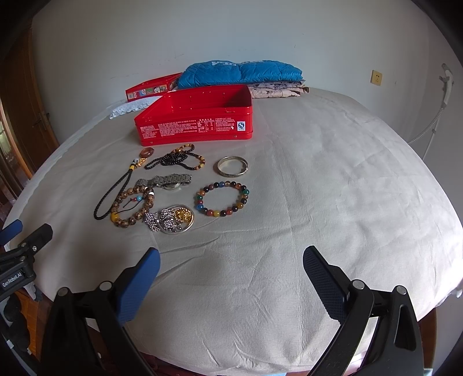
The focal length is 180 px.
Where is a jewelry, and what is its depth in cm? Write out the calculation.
Location: (243, 189)
Opposite edges: (196, 199), (248, 197)
Size in pixels = √((248 - 196)² + (199 - 197)²) = 52 px
True size ≈ 6.7 cm
Distance from the camera = focal length × true size / size in pixels = 180 × 6.7 / 52 = 23.2 cm
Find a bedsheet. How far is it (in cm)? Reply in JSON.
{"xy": [232, 303], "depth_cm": 14.4}
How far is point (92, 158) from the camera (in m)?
0.351
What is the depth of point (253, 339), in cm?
11.8
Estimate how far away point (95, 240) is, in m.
0.191
